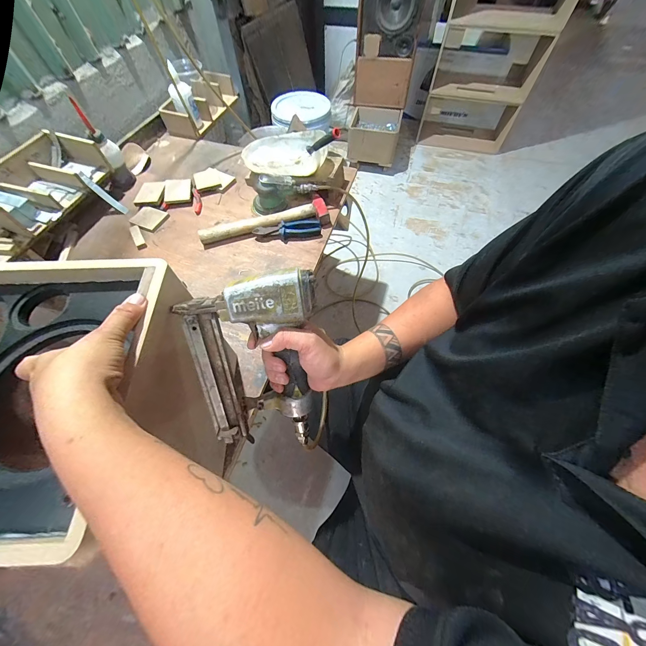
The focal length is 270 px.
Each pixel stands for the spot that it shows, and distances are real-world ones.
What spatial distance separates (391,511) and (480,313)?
0.235 metres

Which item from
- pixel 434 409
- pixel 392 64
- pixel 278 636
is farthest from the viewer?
pixel 392 64

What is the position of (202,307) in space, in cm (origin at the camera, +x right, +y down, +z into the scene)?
(-14.2, -1.8, 31.9)

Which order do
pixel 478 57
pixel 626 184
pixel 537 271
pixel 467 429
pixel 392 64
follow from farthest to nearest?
pixel 478 57 → pixel 392 64 → pixel 467 429 → pixel 537 271 → pixel 626 184

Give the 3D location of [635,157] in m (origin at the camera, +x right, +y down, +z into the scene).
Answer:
(0.199, -0.106, 0.173)

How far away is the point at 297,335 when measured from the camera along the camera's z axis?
1.053ft

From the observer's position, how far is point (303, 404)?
368 mm

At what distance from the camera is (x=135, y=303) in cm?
28.8

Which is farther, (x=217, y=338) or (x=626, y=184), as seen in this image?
(x=217, y=338)

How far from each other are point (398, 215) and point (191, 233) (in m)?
1.137

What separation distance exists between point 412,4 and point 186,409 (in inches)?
71.47

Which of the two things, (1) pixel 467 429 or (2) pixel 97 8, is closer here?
(1) pixel 467 429

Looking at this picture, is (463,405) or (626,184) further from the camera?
(463,405)

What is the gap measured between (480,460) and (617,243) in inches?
7.69

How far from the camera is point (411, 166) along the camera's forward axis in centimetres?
168.3

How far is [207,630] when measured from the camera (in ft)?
0.449

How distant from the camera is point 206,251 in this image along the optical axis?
0.719 m

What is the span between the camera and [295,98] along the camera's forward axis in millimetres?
1334

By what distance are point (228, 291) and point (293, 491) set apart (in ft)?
2.745

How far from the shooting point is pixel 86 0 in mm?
722

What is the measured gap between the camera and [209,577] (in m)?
0.148

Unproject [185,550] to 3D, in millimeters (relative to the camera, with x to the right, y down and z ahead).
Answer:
(-79, 130, 155)

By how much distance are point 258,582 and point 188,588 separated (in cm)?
3.7
